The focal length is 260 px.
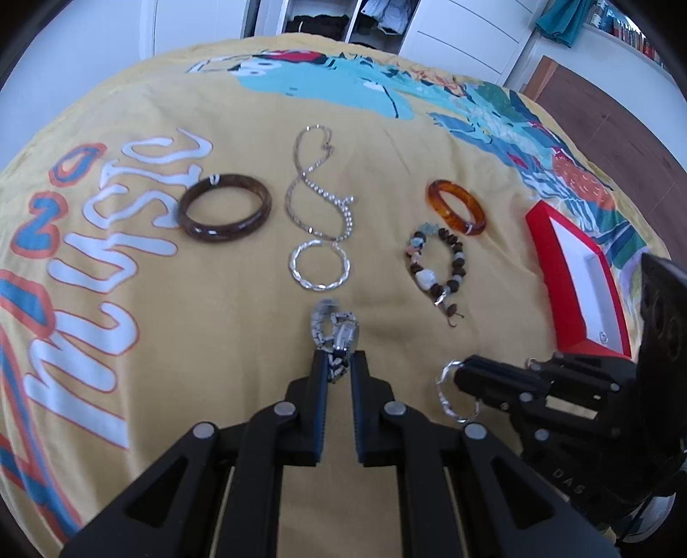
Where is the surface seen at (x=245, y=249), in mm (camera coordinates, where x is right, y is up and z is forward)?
(-63, 27, 167)

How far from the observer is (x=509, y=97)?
0.715m

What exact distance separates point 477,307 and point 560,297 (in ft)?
0.431

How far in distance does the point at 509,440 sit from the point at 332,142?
322 millimetres

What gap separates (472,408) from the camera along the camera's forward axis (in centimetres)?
14.8

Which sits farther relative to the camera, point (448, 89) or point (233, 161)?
point (448, 89)

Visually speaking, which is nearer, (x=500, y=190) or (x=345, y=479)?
(x=345, y=479)

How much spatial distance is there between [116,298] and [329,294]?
13.9 cm

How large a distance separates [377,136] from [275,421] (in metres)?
0.321

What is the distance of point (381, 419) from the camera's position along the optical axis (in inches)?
3.02

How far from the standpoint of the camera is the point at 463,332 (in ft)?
0.582

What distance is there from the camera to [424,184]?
0.259 meters

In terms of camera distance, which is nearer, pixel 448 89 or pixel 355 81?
pixel 355 81

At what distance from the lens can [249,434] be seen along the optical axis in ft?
0.216

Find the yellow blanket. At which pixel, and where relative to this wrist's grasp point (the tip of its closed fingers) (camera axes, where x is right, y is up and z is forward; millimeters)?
(214, 322), offset (-70, 16, 5)

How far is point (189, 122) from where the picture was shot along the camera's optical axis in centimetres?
22.7

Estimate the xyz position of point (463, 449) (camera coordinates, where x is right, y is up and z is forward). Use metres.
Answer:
(0.037, -0.048, 0.062)

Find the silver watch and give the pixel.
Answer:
[337, 335]

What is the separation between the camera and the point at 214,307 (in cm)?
14.0
